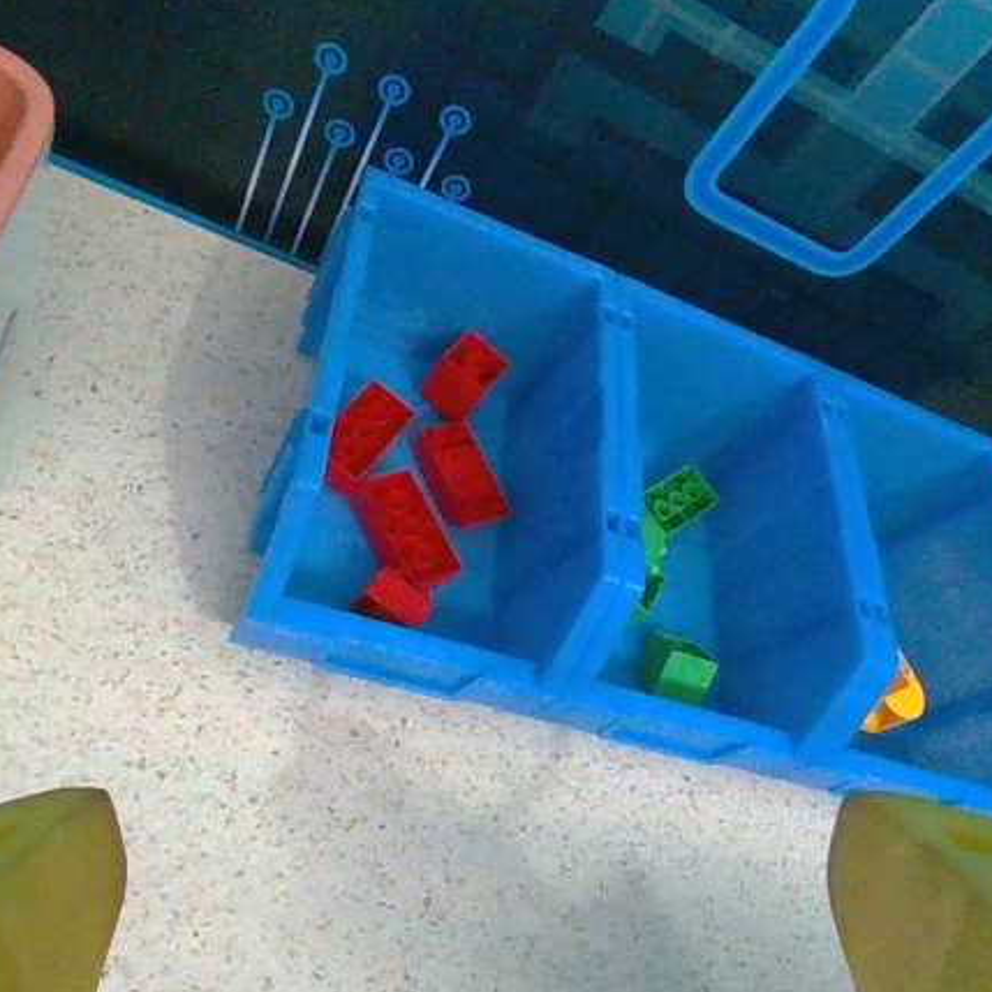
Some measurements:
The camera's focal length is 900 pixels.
Reading the picture like a line of English text, which of the red lego at pixel <447, 452> or the green lego at pixel <678, 671> would you reach last? the green lego
Sweeping a sheet leftward across the whole view, which ends up covered first: the green lego at pixel <678, 671> or the red lego at pixel <447, 452>? the green lego
